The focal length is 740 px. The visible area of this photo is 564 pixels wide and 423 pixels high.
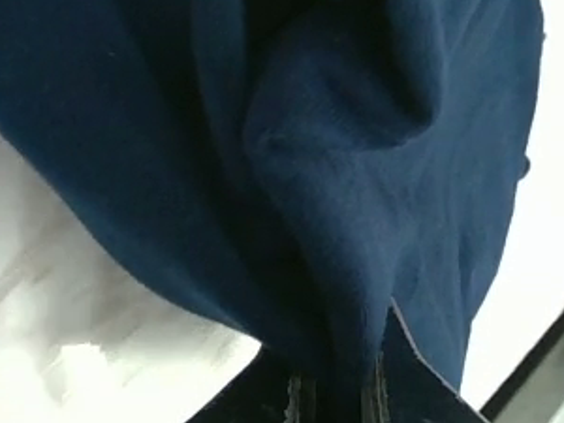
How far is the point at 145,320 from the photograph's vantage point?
213 mm

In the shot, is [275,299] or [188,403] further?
[188,403]

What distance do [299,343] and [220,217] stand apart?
0.026 m

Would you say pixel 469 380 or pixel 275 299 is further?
pixel 469 380

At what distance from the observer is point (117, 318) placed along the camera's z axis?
0.671 feet

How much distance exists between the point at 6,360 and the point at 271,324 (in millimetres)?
95

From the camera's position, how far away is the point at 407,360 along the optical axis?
0.106 meters

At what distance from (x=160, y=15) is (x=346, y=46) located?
3.8 centimetres

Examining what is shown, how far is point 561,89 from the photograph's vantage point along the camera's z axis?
14.56 inches

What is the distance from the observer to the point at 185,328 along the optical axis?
22.6 centimetres

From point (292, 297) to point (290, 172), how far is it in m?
0.021

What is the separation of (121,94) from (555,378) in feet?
1.812

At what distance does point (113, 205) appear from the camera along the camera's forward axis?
13.0 cm

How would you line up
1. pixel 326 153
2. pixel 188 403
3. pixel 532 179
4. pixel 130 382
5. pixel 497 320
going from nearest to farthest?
1. pixel 326 153
2. pixel 130 382
3. pixel 188 403
4. pixel 532 179
5. pixel 497 320

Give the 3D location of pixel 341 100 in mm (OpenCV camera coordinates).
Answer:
(9, -17, 115)

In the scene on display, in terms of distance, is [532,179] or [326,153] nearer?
[326,153]

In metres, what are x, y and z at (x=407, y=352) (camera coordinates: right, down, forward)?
(0.019, 0.021, 0.110)

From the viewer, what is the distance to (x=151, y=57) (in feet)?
0.437

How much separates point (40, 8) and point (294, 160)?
0.053m

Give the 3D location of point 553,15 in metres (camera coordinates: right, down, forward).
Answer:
(0.124, -0.089, 0.327)

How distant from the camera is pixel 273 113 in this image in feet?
0.364

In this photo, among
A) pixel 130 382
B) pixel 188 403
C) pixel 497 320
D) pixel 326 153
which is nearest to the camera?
pixel 326 153

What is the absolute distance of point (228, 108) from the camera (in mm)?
117
